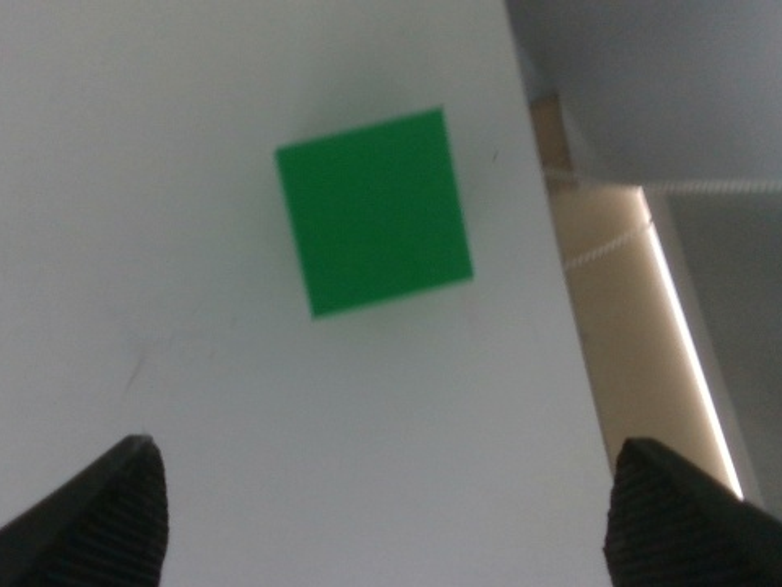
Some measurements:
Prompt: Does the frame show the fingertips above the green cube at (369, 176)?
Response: No.

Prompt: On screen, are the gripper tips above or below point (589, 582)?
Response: Above.

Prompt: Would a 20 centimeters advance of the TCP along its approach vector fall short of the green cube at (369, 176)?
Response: No.

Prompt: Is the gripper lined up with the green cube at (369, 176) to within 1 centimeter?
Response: No.

